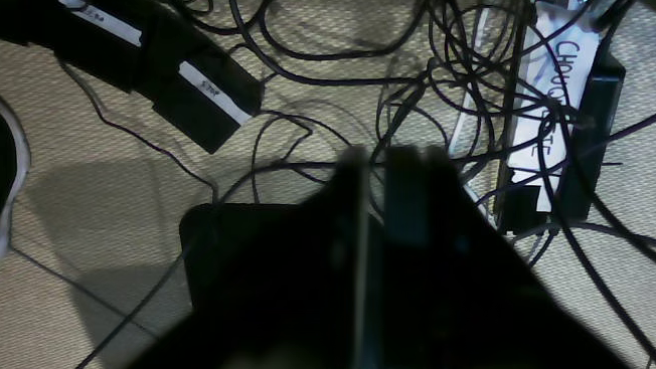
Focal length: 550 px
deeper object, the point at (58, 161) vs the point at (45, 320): the point at (45, 320)
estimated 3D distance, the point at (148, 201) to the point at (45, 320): 282 mm
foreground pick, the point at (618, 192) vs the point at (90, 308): the point at (618, 192)
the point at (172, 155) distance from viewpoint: 678 mm
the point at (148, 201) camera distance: 719 mm
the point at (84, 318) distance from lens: 824 mm
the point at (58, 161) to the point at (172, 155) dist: 148 mm
